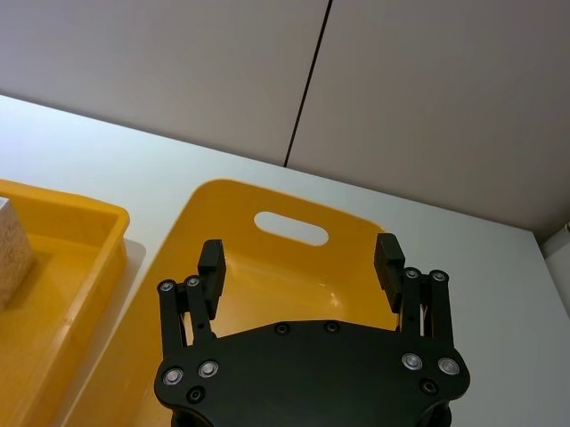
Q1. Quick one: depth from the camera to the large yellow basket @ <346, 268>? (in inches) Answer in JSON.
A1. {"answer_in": 15.3}

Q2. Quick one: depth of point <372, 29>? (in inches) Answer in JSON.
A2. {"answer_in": 14.6}

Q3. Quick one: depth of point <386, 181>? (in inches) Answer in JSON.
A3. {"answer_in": 21.0}

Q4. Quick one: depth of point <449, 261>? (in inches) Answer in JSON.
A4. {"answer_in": 20.0}

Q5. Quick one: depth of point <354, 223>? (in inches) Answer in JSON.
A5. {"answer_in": 13.5}

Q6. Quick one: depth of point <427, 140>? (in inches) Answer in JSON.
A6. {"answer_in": 18.1}

